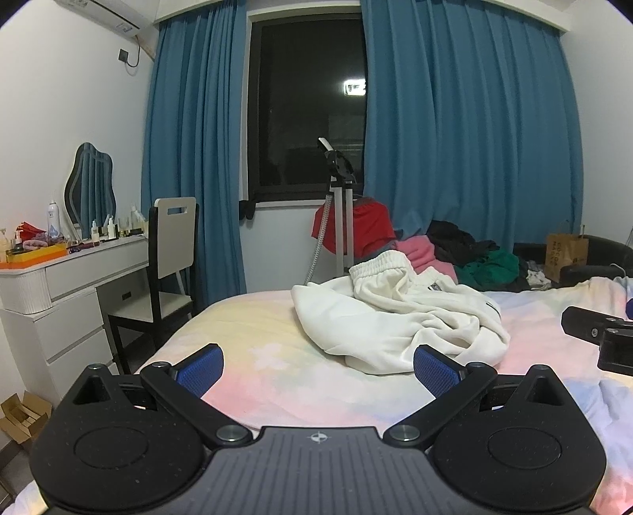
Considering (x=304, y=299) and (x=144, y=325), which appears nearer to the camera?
(x=304, y=299)

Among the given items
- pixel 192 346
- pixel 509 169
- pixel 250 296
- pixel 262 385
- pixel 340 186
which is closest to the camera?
pixel 262 385

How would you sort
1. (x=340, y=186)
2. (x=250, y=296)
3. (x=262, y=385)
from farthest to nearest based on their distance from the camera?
(x=340, y=186) > (x=250, y=296) > (x=262, y=385)

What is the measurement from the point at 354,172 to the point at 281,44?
111.1 cm

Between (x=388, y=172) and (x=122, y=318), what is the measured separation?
5.424ft

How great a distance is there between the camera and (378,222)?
1410 mm

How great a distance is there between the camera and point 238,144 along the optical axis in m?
1.67

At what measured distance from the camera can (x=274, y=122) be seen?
5.874 feet

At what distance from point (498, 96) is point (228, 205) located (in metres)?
1.90

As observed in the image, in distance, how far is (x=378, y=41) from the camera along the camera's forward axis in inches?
55.49

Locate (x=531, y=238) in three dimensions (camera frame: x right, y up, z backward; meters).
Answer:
(1.450, 0.246, -1.652)

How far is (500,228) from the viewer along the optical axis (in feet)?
5.46

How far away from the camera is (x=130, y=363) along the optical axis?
1454 mm

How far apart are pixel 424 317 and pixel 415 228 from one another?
4.216 feet

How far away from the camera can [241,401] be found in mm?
368

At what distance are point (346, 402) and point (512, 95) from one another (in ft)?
6.99

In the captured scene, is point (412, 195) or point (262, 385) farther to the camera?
point (412, 195)

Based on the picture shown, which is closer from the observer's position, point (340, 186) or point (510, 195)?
point (340, 186)

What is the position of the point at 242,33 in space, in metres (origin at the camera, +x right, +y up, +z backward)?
(-0.529, 1.631, -1.460)

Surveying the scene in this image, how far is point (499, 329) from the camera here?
418mm

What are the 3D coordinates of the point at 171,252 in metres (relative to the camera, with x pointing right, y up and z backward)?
(-0.680, 0.098, -1.230)

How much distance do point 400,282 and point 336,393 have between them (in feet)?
0.82

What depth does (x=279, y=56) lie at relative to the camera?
1.64 metres
